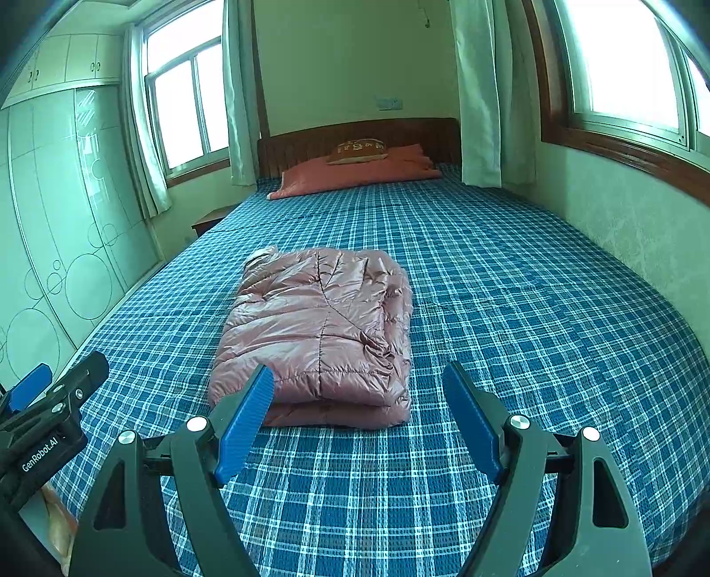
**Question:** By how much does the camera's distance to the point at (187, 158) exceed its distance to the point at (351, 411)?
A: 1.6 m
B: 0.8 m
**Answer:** A: 1.6 m

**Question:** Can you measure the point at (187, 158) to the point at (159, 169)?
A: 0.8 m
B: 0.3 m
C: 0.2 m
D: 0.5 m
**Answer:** B: 0.3 m

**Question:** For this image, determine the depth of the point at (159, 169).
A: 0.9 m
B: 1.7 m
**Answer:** B: 1.7 m

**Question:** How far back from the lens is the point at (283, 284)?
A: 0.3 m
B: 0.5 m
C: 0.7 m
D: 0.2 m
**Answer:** B: 0.5 m

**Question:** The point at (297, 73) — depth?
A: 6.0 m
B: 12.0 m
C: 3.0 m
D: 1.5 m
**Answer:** D: 1.5 m

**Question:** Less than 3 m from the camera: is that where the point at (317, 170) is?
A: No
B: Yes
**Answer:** B: Yes

